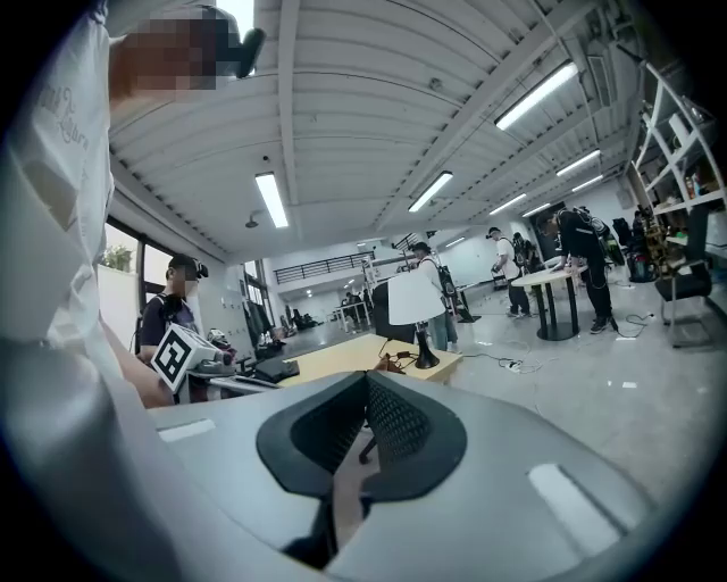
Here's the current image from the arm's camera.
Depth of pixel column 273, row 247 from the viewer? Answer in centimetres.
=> 370.6 centimetres
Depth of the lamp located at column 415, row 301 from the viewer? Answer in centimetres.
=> 56.0 centimetres
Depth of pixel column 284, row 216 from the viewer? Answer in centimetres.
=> 228.6 centimetres
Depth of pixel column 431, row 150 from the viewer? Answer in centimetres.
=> 201.6 centimetres
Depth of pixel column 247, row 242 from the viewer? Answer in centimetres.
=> 329.8 centimetres
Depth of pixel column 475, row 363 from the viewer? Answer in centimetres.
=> 171.4 centimetres
